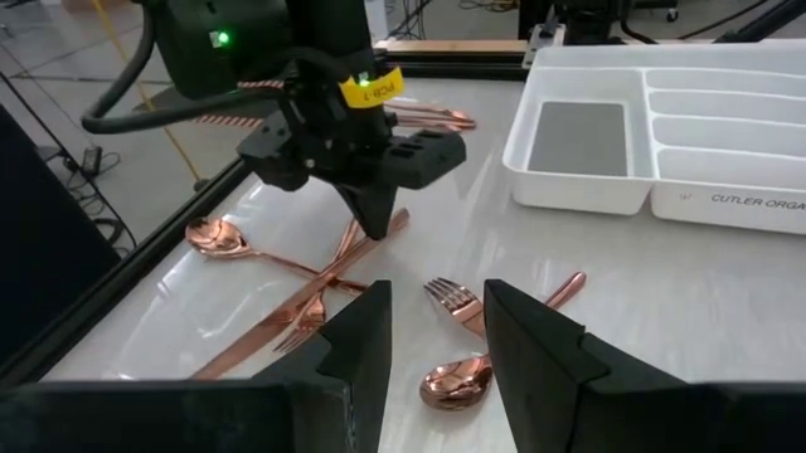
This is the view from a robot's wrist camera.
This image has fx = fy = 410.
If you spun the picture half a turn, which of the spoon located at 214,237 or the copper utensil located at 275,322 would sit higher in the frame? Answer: The copper utensil.
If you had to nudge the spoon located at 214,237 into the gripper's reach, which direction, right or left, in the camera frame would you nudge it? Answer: Right.
